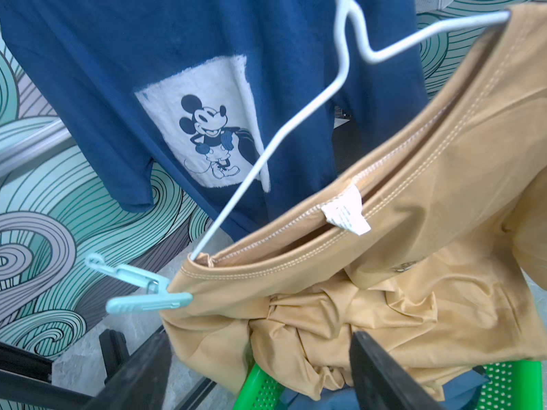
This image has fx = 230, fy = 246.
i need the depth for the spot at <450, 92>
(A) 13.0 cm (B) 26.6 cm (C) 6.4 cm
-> A
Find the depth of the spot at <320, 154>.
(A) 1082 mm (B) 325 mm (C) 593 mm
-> B
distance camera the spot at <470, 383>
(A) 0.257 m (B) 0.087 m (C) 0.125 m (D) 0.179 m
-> A
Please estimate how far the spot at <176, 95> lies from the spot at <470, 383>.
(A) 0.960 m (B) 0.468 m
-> B
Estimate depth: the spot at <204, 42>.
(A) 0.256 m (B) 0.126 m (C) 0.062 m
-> A
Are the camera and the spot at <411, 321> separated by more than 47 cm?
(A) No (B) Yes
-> A
